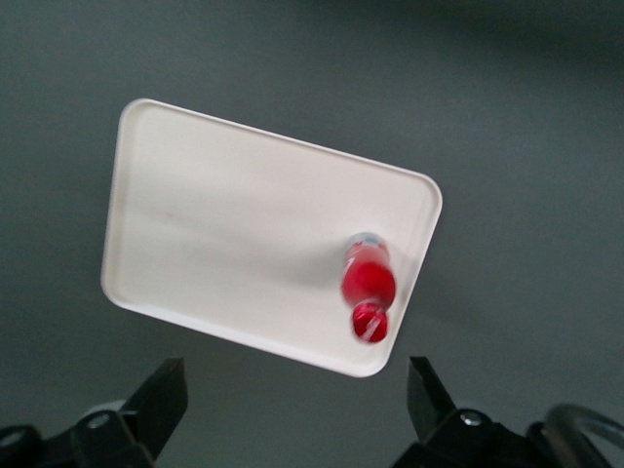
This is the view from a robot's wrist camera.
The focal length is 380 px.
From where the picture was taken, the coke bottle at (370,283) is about 326 millimeters away.
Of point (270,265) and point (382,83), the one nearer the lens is point (382,83).
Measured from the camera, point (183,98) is 425 millimeters away.
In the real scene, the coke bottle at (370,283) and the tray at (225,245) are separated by 212 millimeters, point to point.
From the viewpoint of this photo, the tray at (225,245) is 464 millimeters away.
